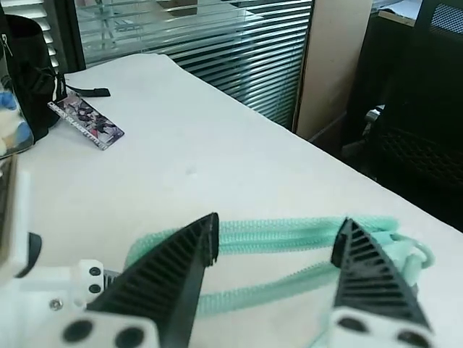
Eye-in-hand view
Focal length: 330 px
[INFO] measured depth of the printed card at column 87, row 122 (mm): 468
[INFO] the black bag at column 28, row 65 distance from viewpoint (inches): 16.8
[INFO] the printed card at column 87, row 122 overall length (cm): 9.5
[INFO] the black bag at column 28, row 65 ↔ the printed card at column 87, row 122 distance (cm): 9.9
